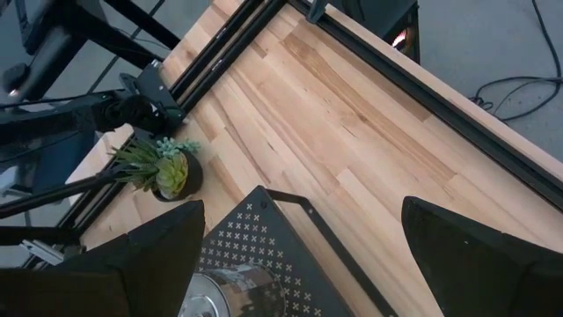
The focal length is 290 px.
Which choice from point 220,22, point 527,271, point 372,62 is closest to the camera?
point 527,271

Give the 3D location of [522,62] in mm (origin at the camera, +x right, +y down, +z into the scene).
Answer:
(927, -372, 1070)

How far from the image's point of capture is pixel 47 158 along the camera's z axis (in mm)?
1738

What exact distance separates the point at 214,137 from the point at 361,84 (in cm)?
29.1

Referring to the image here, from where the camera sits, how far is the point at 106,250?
0.216ft

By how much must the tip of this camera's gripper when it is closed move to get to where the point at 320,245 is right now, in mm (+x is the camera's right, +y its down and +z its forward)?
(51, 106, 307)

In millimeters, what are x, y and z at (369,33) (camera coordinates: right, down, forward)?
(144, -199, 447)

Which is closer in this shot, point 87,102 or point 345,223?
point 345,223

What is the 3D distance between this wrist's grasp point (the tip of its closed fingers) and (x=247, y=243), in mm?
225

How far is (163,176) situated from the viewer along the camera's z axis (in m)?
0.490

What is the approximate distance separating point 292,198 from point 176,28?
6.894 ft

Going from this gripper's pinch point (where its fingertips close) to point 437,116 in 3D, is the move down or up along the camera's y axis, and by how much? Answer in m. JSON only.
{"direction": "up", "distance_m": 0.076}

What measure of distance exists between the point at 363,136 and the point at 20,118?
0.519 meters

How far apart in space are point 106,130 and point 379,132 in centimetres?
46.9

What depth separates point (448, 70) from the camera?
1181mm

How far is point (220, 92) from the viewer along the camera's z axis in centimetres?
58.2

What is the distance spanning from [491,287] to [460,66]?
1.367m

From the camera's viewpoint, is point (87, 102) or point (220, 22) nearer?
point (87, 102)

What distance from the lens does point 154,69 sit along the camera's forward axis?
670 millimetres

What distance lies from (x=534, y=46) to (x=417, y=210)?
1.410 m

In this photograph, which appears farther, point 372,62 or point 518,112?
point 518,112

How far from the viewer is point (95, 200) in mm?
681

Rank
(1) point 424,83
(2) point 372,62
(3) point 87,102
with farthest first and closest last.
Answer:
(3) point 87,102 > (2) point 372,62 > (1) point 424,83

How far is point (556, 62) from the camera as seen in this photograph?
1.023 metres

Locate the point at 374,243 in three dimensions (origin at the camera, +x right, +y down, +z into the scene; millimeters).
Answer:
(129, 112, 383)

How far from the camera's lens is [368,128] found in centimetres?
42.2

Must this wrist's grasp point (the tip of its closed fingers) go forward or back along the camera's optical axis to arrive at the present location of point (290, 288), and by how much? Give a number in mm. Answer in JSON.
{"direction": "forward", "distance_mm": 173}
